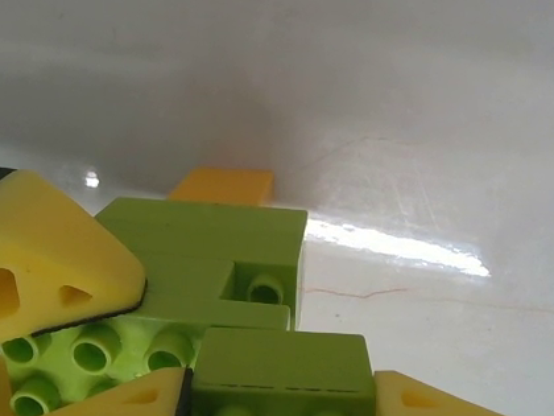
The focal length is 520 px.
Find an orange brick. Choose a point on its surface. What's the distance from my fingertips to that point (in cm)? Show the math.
Where the fingertips would meet: pixel (279, 396), depth: about 9.4 cm
Orange brick: pixel (224, 185), depth: about 18.7 cm
Forward = object depth - fingertip depth = 18.7 - 9.4 = 9.3 cm
Right of the fingertips: about -1.8 cm
Down from the fingertips: about -4.3 cm
Straight-line distance = sqrt(forward^2 + right^2 + down^2) = sqrt(9.3^2 + (-1.8)^2 + (-4.3)^2) = 10.4 cm
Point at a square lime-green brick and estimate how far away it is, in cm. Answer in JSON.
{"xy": [278, 377], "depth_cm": 8.5}
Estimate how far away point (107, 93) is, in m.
0.199
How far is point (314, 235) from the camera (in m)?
0.210
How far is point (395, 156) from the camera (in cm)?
19.3
